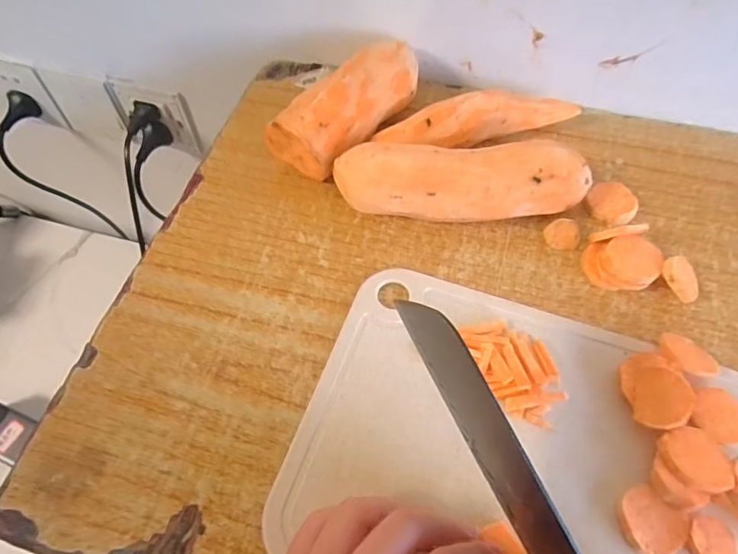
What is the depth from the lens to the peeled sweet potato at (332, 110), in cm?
33.3
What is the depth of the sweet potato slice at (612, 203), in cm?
32.4
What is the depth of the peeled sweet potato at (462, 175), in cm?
30.9
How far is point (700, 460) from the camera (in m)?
0.234
